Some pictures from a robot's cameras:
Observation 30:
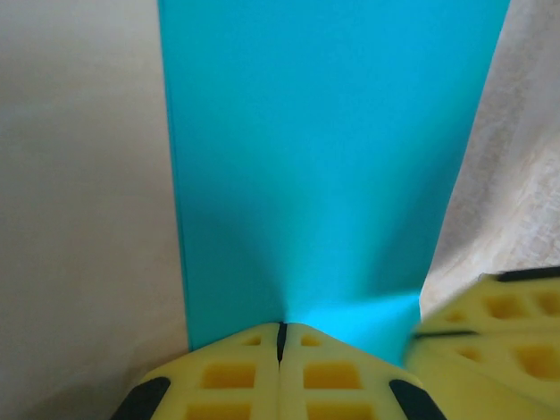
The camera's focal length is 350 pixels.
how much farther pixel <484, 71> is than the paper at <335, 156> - 2.2 cm
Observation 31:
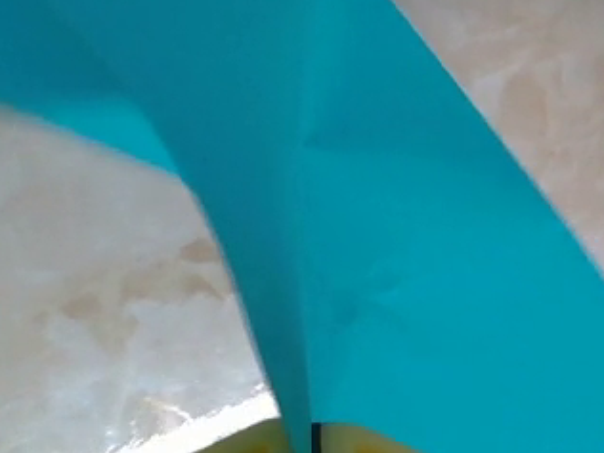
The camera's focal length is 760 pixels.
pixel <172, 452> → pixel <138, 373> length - 2.8 cm
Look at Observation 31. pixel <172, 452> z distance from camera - 23.4 cm
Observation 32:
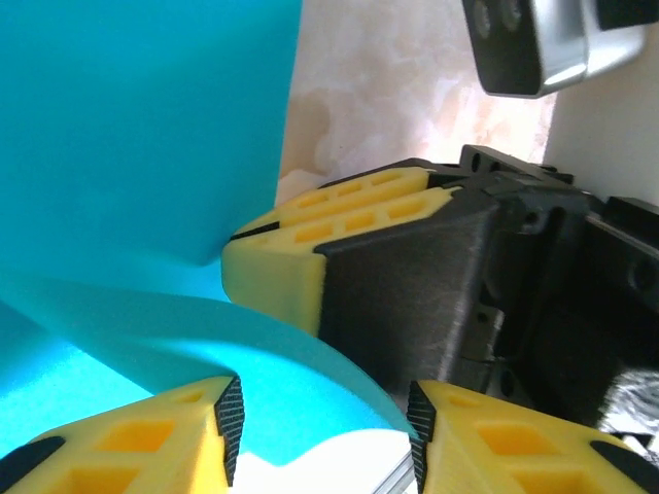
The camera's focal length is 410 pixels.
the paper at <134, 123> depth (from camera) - 8.9 cm
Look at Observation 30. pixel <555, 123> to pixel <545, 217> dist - 8.6 cm
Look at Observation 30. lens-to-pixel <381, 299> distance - 10.8 cm
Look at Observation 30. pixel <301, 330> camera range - 8.5 cm
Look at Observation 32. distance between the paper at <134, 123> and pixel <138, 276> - 3.8 cm
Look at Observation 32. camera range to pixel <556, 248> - 8.9 cm
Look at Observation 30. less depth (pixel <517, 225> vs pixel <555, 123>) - pixel <555, 123>
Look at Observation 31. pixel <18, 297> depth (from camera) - 20.7 cm
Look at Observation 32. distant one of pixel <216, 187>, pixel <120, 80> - pixel <216, 187>
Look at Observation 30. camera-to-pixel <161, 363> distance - 6.5 cm
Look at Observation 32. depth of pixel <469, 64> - 19.7 cm
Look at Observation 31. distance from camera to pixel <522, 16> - 25.2 cm
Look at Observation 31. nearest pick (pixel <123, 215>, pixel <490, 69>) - pixel <123, 215>
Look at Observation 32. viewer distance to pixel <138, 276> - 10.3 cm
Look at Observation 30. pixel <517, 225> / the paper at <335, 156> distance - 16.1 cm
